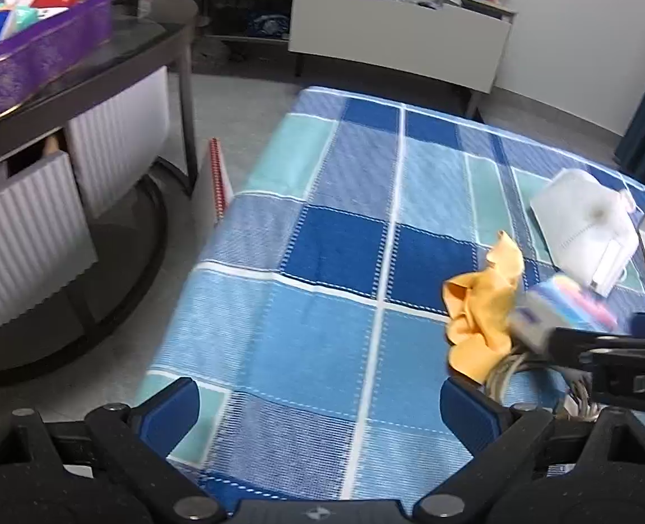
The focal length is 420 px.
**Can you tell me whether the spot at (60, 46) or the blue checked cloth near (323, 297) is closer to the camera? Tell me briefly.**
Going with the blue checked cloth near (323, 297).

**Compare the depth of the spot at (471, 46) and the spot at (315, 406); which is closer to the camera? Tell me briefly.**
The spot at (315, 406), by the look of it.

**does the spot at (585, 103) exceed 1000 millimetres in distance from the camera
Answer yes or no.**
Yes

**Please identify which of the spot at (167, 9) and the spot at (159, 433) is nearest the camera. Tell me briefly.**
The spot at (159, 433) is the nearer one.

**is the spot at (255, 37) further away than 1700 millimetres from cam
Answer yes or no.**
No

